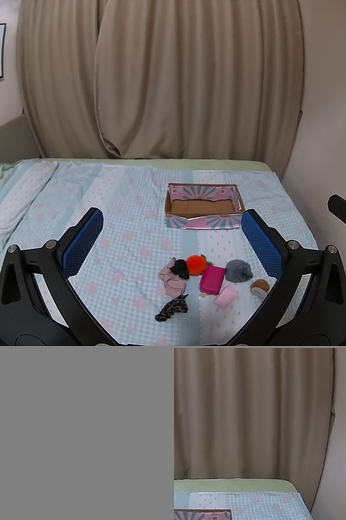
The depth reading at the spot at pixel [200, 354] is 88.8 cm.
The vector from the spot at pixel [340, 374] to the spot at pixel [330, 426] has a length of 28.5 cm.
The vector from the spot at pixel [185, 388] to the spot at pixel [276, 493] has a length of 70.7 cm.
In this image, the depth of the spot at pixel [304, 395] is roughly 101.3 cm.
